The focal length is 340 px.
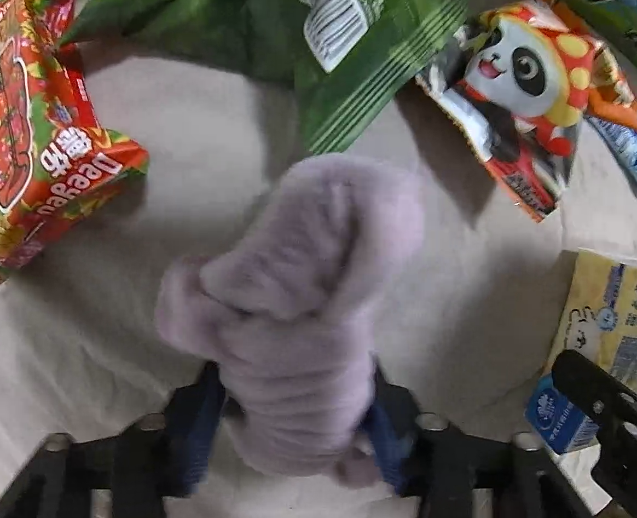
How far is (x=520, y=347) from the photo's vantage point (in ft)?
0.360

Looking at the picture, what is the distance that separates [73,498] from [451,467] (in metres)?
0.084

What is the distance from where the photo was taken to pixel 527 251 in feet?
0.343

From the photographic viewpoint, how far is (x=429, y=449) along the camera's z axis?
6.7 cm

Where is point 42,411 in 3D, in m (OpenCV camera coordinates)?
(-0.119, 0.067, 0.097)

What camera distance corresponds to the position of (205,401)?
81 millimetres

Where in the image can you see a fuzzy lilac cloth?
(293,270)

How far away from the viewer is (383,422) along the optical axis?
0.076 m

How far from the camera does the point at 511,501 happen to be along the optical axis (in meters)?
0.052

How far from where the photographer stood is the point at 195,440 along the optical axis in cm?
6.8

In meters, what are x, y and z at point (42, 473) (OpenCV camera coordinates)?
(-0.062, 0.049, 0.044)

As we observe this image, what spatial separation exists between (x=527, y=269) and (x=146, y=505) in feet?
0.430

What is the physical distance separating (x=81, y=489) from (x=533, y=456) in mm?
110

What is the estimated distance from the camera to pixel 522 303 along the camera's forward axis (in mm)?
107
